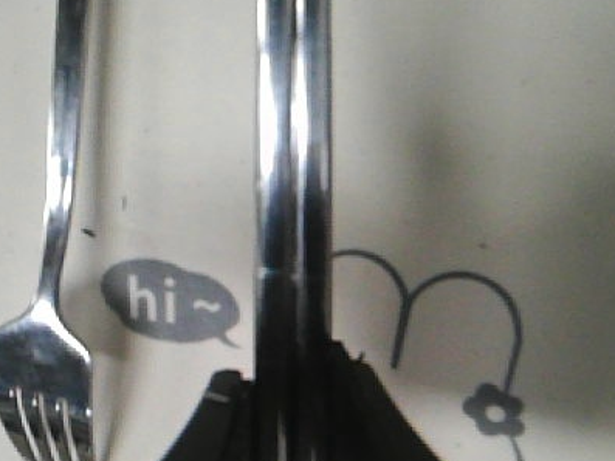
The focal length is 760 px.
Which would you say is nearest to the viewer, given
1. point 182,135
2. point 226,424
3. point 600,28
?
point 226,424

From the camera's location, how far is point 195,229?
160 millimetres

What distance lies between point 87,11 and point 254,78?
1.45 inches

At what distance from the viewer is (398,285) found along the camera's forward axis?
0.153 metres

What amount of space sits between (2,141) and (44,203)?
0.053 ft

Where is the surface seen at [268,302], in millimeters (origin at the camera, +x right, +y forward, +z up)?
(-6, 111, -11)

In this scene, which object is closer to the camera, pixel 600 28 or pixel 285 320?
pixel 285 320

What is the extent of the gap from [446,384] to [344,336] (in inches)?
0.89

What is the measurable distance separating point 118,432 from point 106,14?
9.3 cm

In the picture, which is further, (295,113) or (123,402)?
(123,402)

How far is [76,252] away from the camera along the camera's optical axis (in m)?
0.167

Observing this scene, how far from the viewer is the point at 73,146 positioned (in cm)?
16.0

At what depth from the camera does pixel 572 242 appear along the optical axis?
14.4cm

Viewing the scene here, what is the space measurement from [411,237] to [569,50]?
44 mm

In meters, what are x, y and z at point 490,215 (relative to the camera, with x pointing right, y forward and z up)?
(0.035, 0.147, 0.003)

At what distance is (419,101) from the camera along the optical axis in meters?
0.144

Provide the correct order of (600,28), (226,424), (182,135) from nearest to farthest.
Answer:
1. (226,424)
2. (600,28)
3. (182,135)

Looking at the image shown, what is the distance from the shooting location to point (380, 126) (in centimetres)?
14.7

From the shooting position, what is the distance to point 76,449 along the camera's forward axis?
6.67 inches

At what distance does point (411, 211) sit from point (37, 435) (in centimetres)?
9.6

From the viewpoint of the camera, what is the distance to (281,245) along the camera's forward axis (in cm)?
11.0

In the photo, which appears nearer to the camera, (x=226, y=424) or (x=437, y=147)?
(x=226, y=424)

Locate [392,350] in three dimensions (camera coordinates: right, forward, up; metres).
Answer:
(0.017, 0.157, -0.024)
